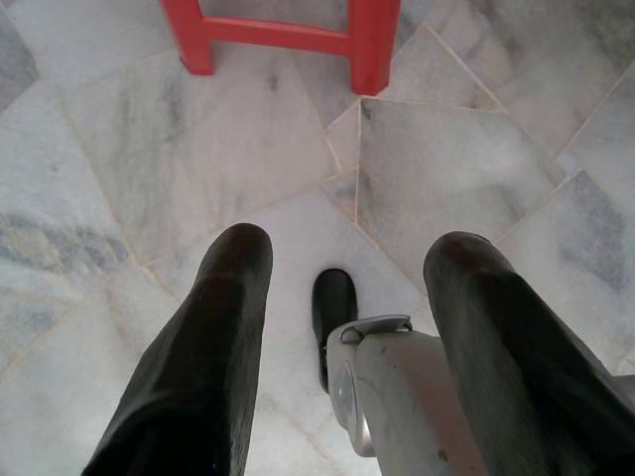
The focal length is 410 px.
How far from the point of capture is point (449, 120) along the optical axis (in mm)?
683

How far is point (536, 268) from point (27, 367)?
849 millimetres

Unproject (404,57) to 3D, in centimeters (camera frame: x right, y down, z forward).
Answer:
(14.3, -31.0, 68.8)

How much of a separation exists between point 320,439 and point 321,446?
0.036 feet

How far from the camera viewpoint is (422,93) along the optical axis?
26.97 inches

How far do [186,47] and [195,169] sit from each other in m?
0.18

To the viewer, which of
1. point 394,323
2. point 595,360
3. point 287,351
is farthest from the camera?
point 287,351

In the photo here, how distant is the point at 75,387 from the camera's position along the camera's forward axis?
2.152ft

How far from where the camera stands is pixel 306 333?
0.66 m

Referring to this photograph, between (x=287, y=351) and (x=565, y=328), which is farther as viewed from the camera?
(x=287, y=351)

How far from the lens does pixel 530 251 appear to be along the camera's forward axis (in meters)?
0.67

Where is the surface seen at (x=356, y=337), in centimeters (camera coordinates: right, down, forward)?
(3.4, 9.2, 38.2)

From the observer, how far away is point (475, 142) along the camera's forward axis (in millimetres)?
682

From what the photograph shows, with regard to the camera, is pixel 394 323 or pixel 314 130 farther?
pixel 314 130

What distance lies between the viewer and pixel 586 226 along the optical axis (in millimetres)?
676

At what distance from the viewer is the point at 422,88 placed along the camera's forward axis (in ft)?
2.25

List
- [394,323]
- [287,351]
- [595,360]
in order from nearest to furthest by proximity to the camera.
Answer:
[595,360] → [394,323] → [287,351]

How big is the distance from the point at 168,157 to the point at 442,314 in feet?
2.18

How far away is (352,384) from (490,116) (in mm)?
546

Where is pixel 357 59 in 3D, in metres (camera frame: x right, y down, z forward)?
(0.054, -0.257, 0.580)

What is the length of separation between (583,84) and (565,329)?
0.80m

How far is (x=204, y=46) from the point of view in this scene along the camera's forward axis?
59.2cm

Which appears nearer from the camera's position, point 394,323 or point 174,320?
point 174,320
